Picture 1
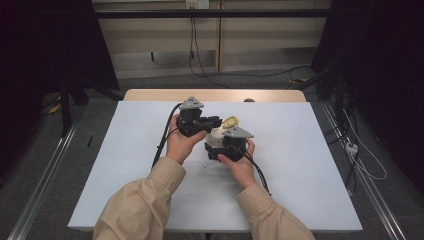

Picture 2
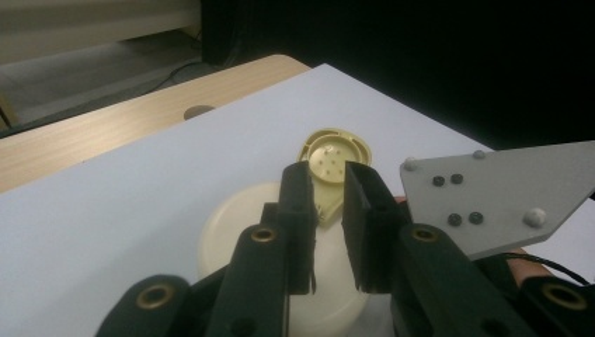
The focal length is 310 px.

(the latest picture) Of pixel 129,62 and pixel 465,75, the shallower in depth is pixel 465,75.
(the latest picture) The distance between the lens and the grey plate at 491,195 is 113 millimetres.
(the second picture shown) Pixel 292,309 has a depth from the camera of 114 millimetres.
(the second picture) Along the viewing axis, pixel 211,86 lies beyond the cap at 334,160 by 322 millimetres.
